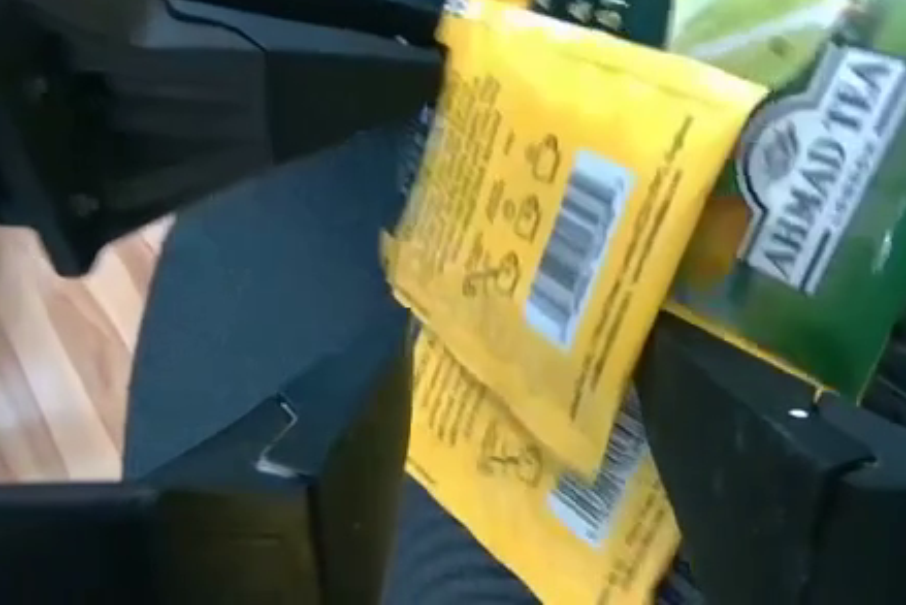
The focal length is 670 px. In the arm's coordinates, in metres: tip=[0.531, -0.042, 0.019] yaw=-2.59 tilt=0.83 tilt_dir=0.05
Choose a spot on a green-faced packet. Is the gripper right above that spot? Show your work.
Green-faced packet: at (851, 131)
Spot straight below the gripper: (554, 342)
Gap right in the picture ≈ 0.043 m
Gap up in the picture ≈ 0.032 m
Picture right, in the arm's axes = (cos(yaw), sin(yaw)) = (cos(-2.59), sin(-2.59)) = (-0.852, -0.524)
Picture up, in the arm's axes = (-sin(yaw), cos(yaw)) = (0.524, -0.852)
Move = gap right × picture right + gap up × picture up = 0.043 × (-0.852, -0.524) + 0.032 × (0.524, -0.852) = (-0.020, -0.050) m
New position = tip + move = (0.531, -0.042) + (-0.020, -0.050) = (0.511, -0.092) m
Length of the move = √((-0.020)² + (-0.050)²) = 0.054 m
Lined up (within 0.02 m)? 0.054 ≥ 0.02, so no
